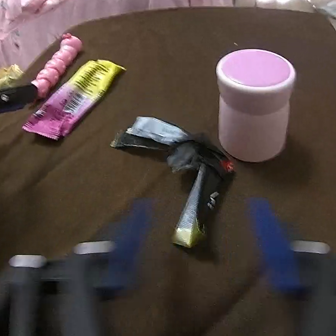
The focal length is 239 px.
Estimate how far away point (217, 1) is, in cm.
57.6
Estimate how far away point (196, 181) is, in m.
0.151
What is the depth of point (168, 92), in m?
0.236
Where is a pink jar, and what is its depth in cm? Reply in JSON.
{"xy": [255, 107], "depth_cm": 13.6}
